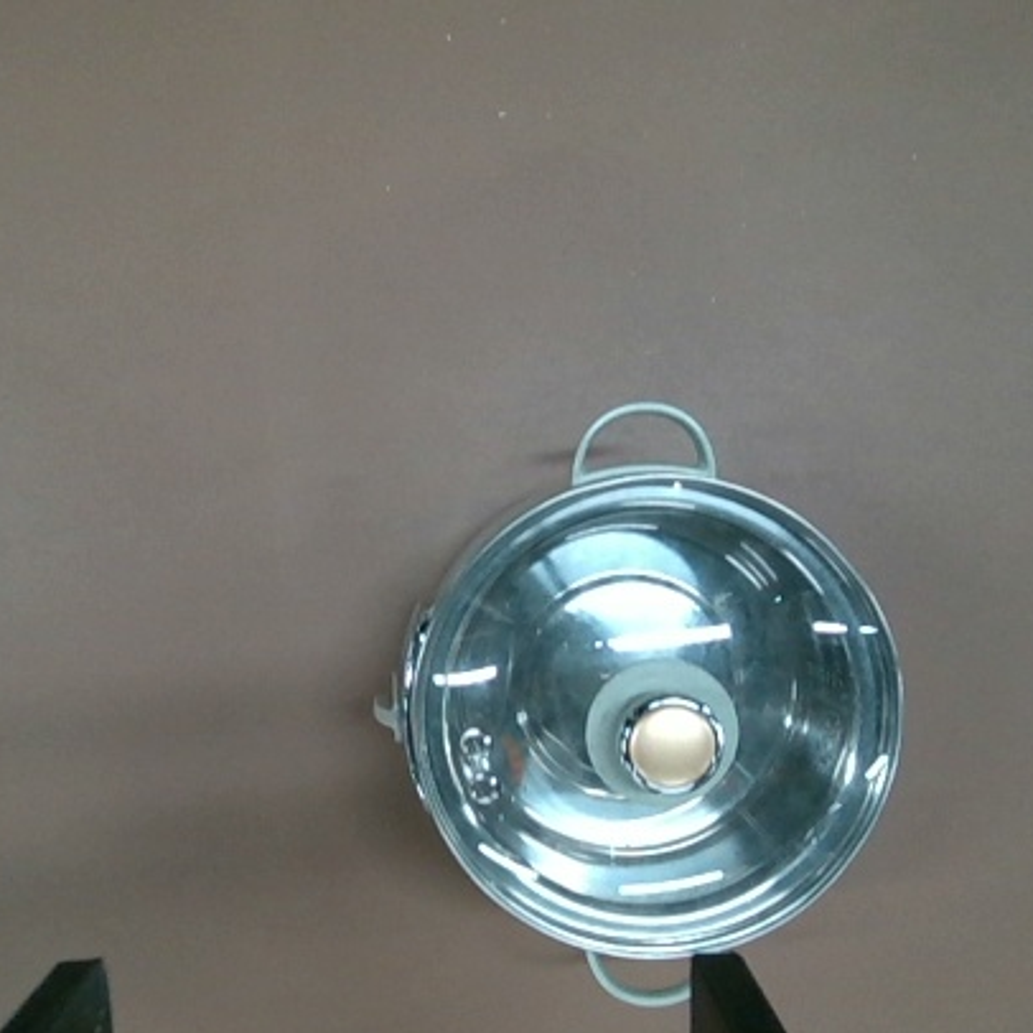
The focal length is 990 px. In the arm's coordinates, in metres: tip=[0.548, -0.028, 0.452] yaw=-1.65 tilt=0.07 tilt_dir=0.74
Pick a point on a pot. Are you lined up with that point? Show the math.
Pot: at (644, 713)
Where the gripper would land: (476, 679)
Gap right in the picture ~ 0.077 m
Gap up in the picture ~ -0.003 m
Picture right, in the arm's axes = (cos(yaw), sin(yaw)) = (cos(-1.65), sin(-1.65)) = (-0.079, -0.997)
Picture up, in the arm's axes = (-sin(yaw), cos(yaw)) = (0.997, -0.079)
Move = gap right * picture right + gap up * picture up = 0.077 * (-0.079, -0.997) + (-0.003) * (0.997, -0.079) = (-0.009, -0.077) m
New position = tip + move = (0.548, -0.028) + (-0.009, -0.077) = (0.539, -0.105) m
Distance to move = sqrt((-0.009)**2 + (-0.077)**2) = 0.078 m
Lined up (within 0.02 m)? 0.078 >= 0.02, so no
